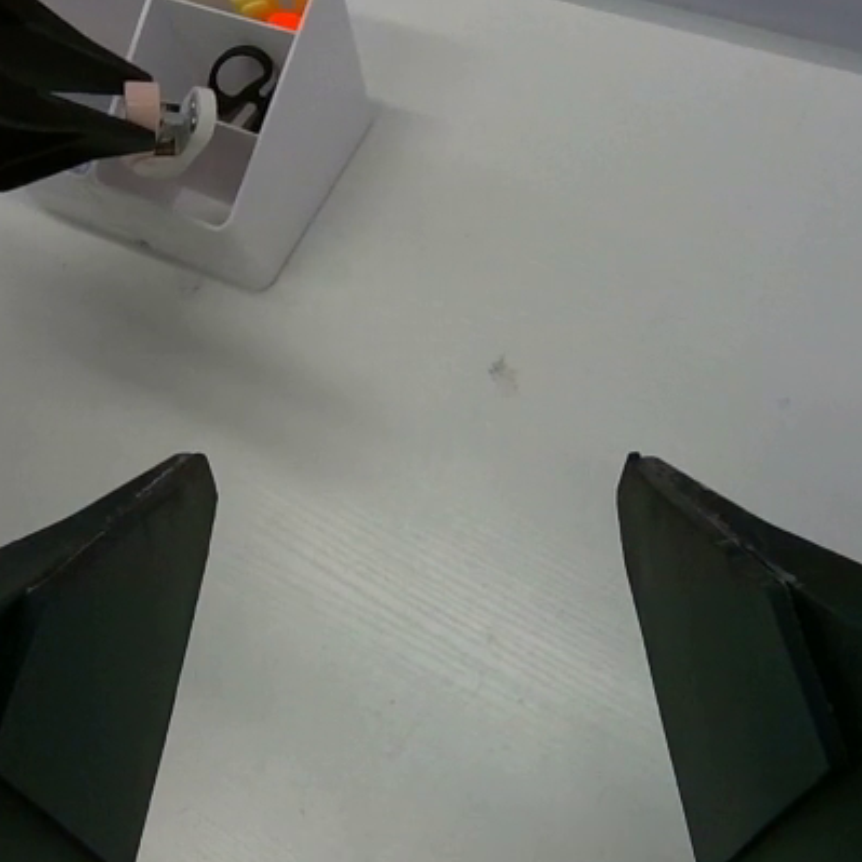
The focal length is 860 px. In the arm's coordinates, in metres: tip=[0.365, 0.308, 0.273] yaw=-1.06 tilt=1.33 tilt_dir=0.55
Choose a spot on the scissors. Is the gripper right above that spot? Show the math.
Scissors: at (251, 93)
Going straight down, the gripper lands at: (515, 670)
Error right in the picture ≈ -0.124 m
Error up in the picture ≈ 0.295 m
Picture right, in the arm's axes = (cos(yaw), sin(yaw)) = (cos(-1.06), sin(-1.06)) = (0.489, -0.872)
Picture up, in the arm's axes = (-sin(yaw), cos(yaw)) = (0.872, 0.489)
Move = error right · picture right + error up · picture up = -0.124 · (0.489, -0.872) + 0.295 · (0.872, 0.489) = (0.197, 0.252) m
Target = tip + move = (0.365, 0.308) + (0.197, 0.252) = (0.562, 0.560) m
Length of the move = √(0.197² + 0.252²) = 0.320 m
Lined up (within 0.02 m)? 0.320 ≥ 0.02, so no
